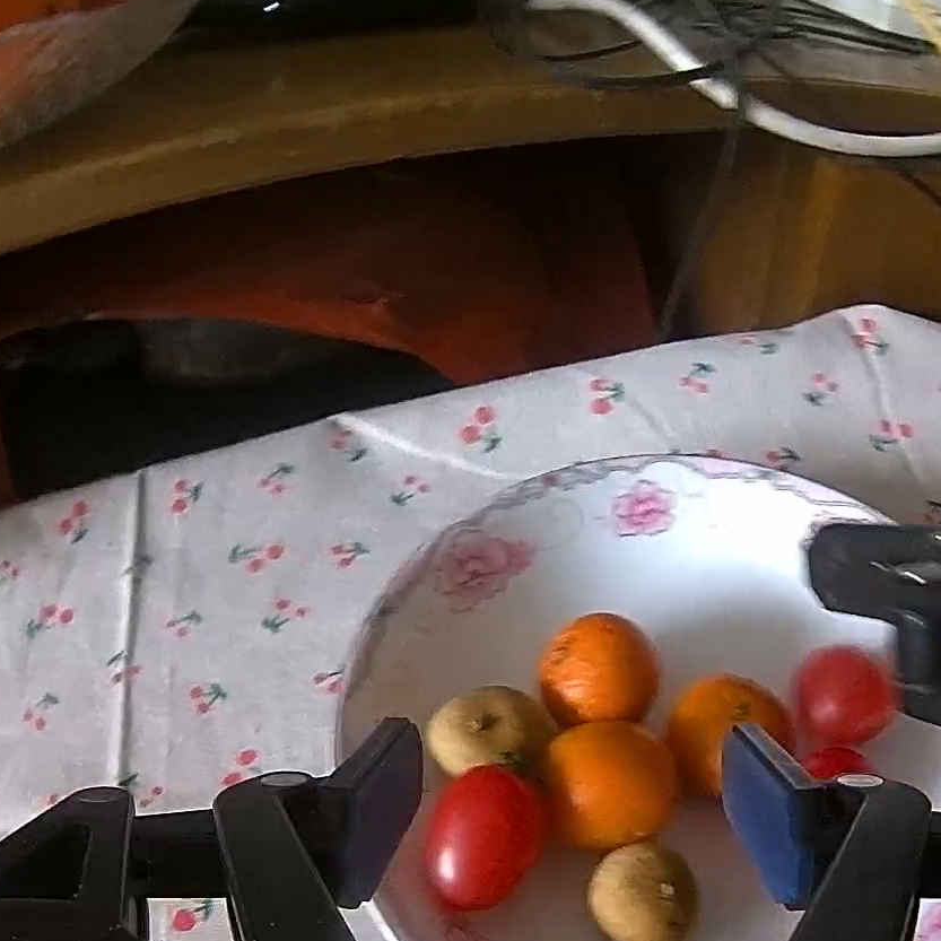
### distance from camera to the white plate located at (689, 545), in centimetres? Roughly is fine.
26 centimetres, roughly.

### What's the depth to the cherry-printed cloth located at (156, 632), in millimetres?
The depth is 249 millimetres.

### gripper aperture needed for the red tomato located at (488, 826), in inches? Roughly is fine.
Looks like 1 inch.

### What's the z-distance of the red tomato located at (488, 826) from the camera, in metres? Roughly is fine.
0.18 metres, roughly.

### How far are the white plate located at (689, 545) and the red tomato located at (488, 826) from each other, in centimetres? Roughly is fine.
I get 12 centimetres.

